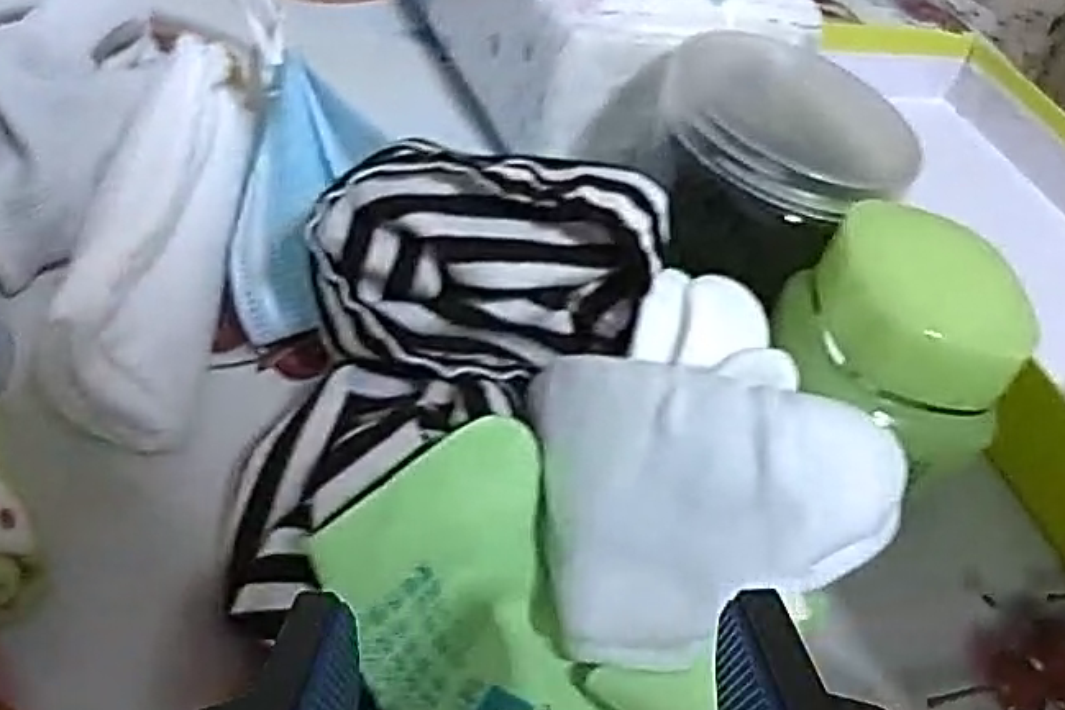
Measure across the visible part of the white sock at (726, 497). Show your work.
Actual size ≈ 6.7 cm
Edge pixels: (545, 522), (906, 474)
Apparent size = √((906 − 545)² + (522 − 474)²) = 364 px
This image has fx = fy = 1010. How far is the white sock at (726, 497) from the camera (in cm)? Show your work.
Distance = focal length × actual size / apparent size = 1010 × 6.7 / 364 = 18.6 cm
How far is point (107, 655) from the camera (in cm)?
16.3
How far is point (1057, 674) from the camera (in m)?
0.214
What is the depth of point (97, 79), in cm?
20.4
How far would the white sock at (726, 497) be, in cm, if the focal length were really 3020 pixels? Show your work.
Distance = focal length × actual size / apparent size = 3020 × 6.7 / 364 = 55.6 cm
